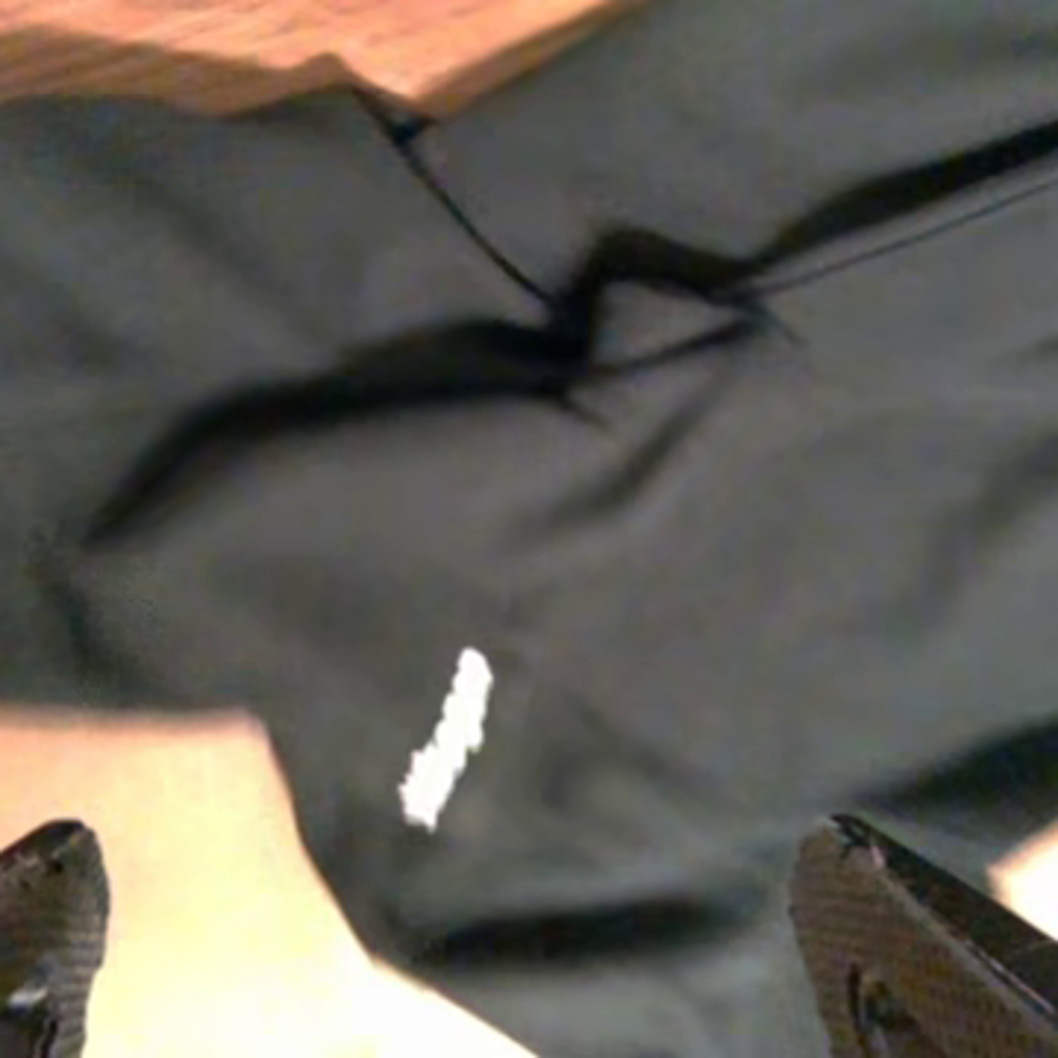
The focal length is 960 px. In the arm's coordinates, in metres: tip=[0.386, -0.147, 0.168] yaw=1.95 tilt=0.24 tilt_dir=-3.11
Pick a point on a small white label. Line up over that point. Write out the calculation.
Small white label: pixel (436, 765)
Going straight down, the gripper lands at: (402, 527)
Gap right in the picture ≈ 0.010 m
Gap up in the picture ≈ -0.076 m
Picture right, in the arm's axes = (cos(yaw), sin(yaw)) = (cos(1.95), sin(1.95)) = (-0.370, 0.929)
Picture up, in the arm's axes = (-sin(yaw), cos(yaw)) = (-0.929, -0.370)
Move = gap right × picture right + gap up × picture up = 0.010 × (-0.370, 0.929) + (-0.076) × (-0.929, -0.370) = (0.067, 0.037) m
Goal = tip + move = (0.386, -0.147) + (0.067, 0.037) = (0.453, -0.110) m
Length of the move = √(0.067² + 0.037²) = 0.077 m
Lined up before the move (within 0.02 m)? 0.077 ≥ 0.02, so no
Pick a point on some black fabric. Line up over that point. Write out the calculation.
Black fabric: pixel (783, 383)
Going straight down, the gripper lands at: (402, 527)
Gap right in the picture ≈ 0.106 m
Gap up in the picture ≈ 0.035 m
Picture right, in the arm's axes = (cos(yaw), sin(yaw)) = (cos(1.95), sin(1.95)) = (-0.370, 0.929)
Picture up, in the arm's axes = (-sin(yaw), cos(yaw)) = (-0.929, -0.370)
Move = gap right × picture right + gap up × picture up = 0.106 × (-0.370, 0.929) + 0.035 × (-0.929, -0.370) = (-0.072, 0.086) m
Goal = tip + move = (0.386, -0.147) + (-0.072, 0.086) = (0.314, -0.061) m
Length of the move = √((-0.072)² + 0.086²) = 0.112 m
Lined up before the move (within 0.02 m)? 0.112 ≥ 0.02, so no
